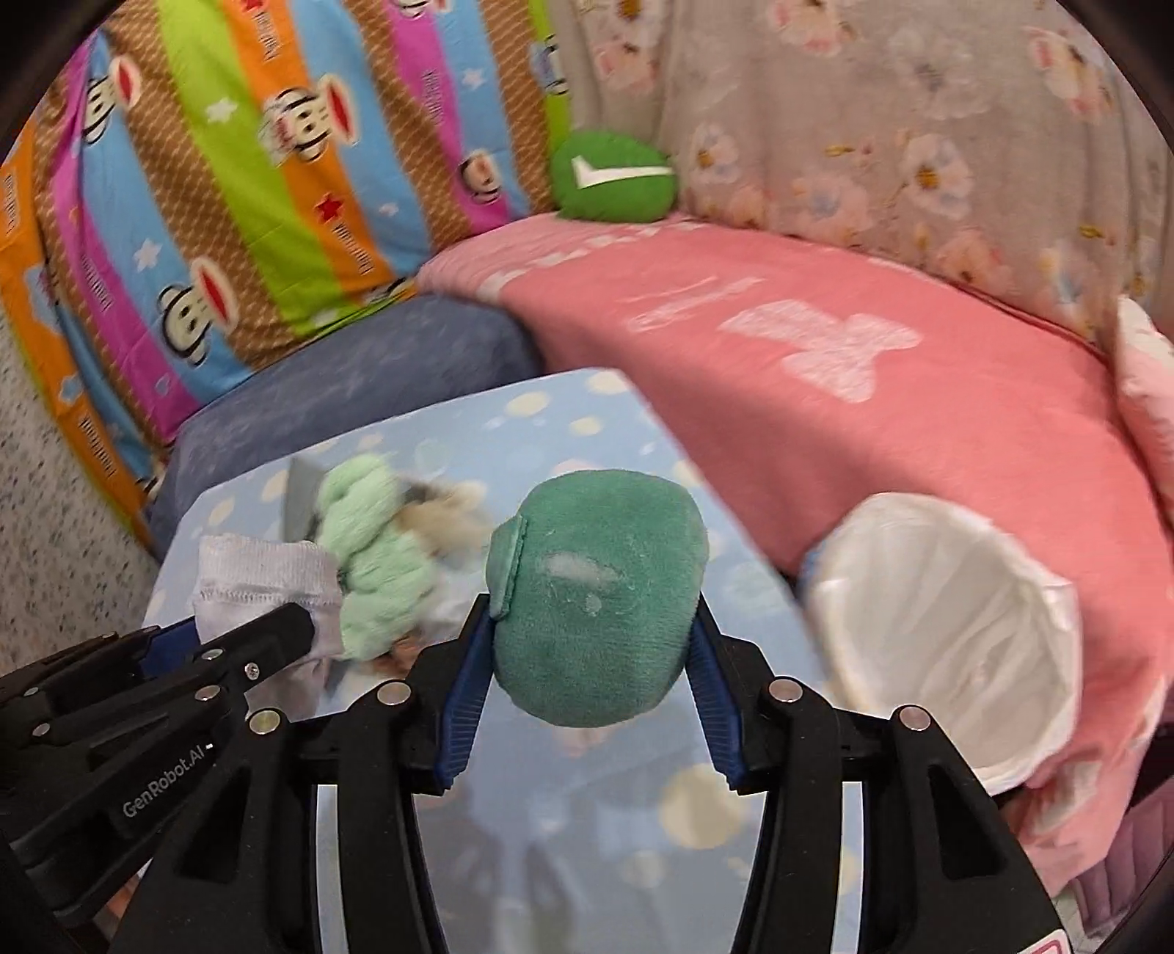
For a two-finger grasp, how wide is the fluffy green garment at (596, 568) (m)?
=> My estimate is 0.052 m.
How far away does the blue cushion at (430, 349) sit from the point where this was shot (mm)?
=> Estimated at 749 mm.
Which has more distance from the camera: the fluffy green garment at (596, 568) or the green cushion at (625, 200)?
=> The green cushion is the farther one.
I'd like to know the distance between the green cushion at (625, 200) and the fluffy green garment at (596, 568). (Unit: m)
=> Somewhere around 1.249 m.
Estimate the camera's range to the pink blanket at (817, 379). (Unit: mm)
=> 435 mm or so.
